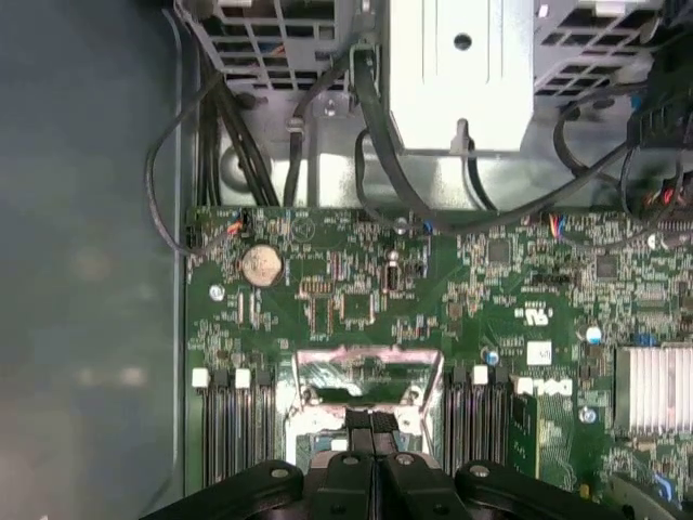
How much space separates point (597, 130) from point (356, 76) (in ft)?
0.533

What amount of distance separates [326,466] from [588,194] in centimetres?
21.2

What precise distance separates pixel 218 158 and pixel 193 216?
0.039 metres

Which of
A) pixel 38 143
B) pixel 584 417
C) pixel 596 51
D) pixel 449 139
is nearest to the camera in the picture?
pixel 38 143

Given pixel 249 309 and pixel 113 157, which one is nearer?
pixel 113 157

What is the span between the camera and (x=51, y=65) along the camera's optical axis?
12.0 cm

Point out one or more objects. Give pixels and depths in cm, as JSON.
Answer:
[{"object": "finned heatsink", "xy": [655, 391], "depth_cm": 21.9}]

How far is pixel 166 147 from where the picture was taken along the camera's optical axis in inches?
7.98

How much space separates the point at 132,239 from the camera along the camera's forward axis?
0.171m

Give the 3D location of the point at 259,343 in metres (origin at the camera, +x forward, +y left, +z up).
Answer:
(0.224, 0.045, -0.041)

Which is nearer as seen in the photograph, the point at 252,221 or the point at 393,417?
the point at 393,417

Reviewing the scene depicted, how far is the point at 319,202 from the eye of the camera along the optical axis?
23.9cm

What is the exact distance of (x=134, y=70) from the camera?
6.71 inches

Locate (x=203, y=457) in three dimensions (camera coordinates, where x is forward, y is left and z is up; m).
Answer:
(0.222, 0.074, -0.100)

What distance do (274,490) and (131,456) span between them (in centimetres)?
10.3

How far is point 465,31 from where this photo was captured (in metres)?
0.143

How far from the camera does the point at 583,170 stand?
0.213 m

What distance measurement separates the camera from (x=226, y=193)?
0.787ft
